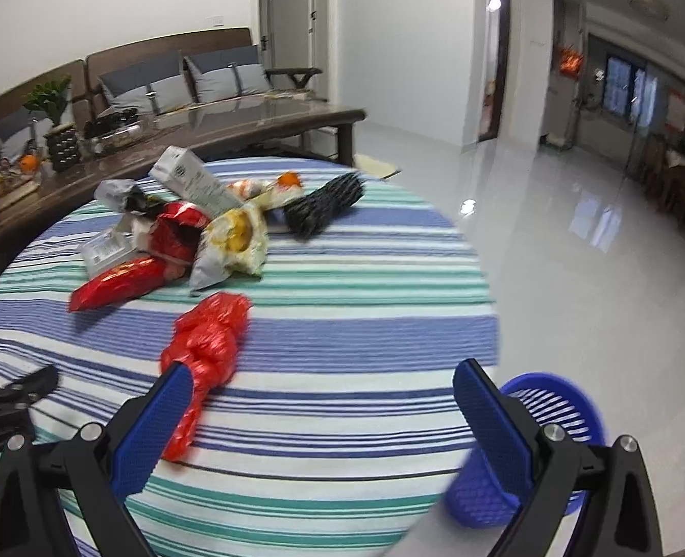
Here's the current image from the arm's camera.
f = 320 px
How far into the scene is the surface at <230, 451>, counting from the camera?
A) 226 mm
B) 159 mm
B

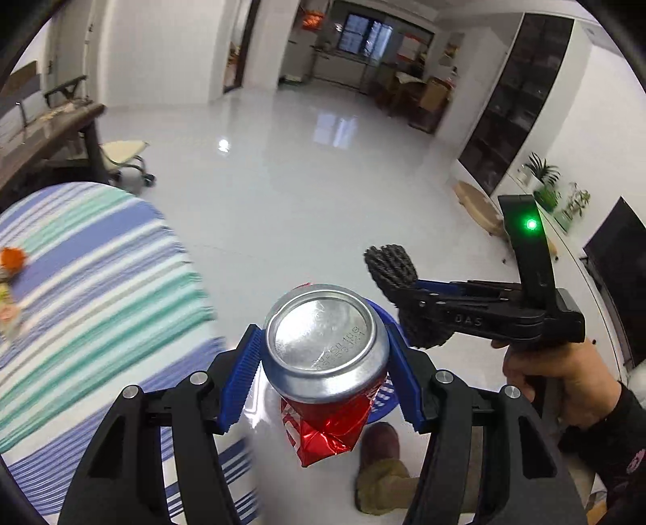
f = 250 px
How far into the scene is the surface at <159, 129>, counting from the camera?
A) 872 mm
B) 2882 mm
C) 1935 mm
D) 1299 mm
D

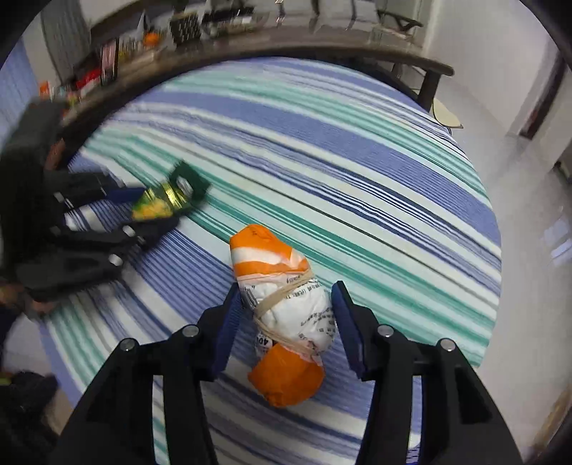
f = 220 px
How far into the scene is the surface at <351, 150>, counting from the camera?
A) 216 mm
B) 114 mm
A

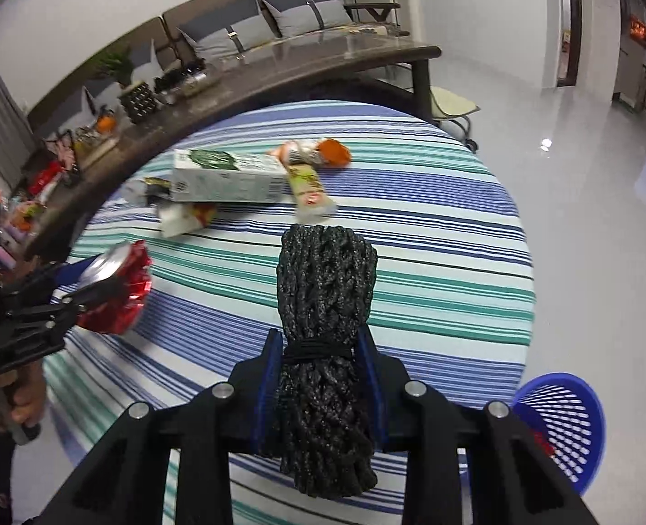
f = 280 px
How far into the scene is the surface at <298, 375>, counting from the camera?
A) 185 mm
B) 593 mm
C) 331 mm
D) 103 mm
D

